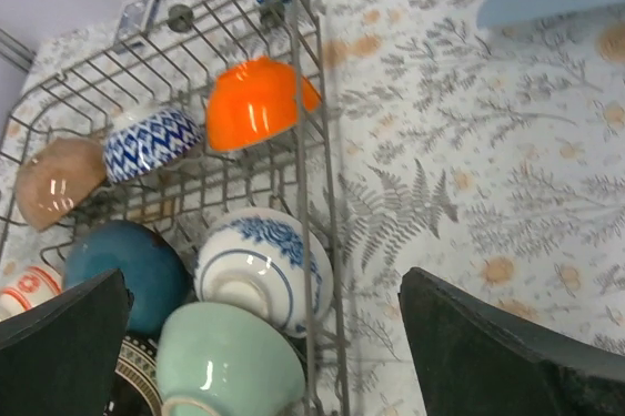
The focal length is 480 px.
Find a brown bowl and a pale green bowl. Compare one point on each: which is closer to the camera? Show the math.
Brown bowl: at (62, 173), depth ≈ 51.8 cm
Pale green bowl: at (230, 371), depth ≈ 32.5 cm
Depths: 32.5 < 51.8
Closer: pale green bowl
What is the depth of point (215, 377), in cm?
32.3
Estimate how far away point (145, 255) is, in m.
0.41
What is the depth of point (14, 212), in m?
0.71
